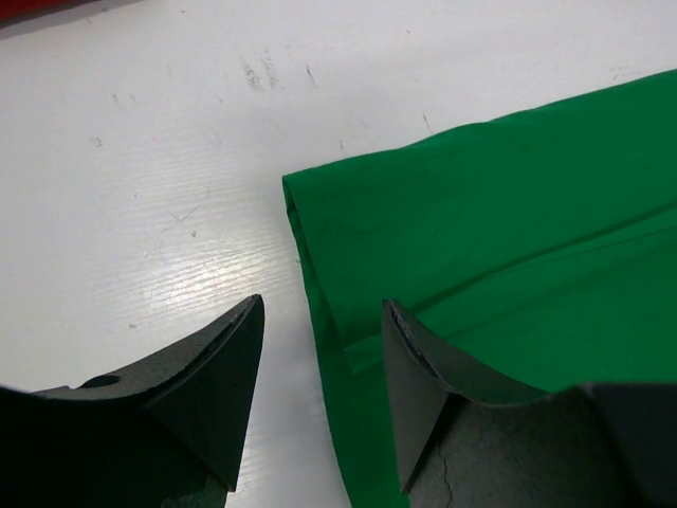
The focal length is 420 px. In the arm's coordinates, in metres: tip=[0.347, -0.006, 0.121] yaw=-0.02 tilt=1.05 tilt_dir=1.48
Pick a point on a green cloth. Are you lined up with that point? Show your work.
Green cloth: at (520, 228)
Spot straight below the gripper: (304, 313)
Gap right in the image ≈ 0.144 m
Gap up in the image ≈ 0.060 m
Image right, in the arm's axes = (cos(yaw), sin(yaw)) = (cos(-0.02), sin(-0.02)) = (1.000, -0.020)
Image up, in the arm's axes = (-sin(yaw), cos(yaw)) = (0.020, 1.000)
Move = gap right × image right + gap up × image up = 0.144 × (1.000, -0.020) + 0.060 × (0.020, 1.000) = (0.145, 0.057) m
Target = tip + move = (0.347, -0.006) + (0.145, 0.057) = (0.492, 0.051) m
Length of the move = √(0.145² + 0.057²) = 0.156 m
Lined up (within 0.02 m)? 0.156 ≥ 0.02, so no
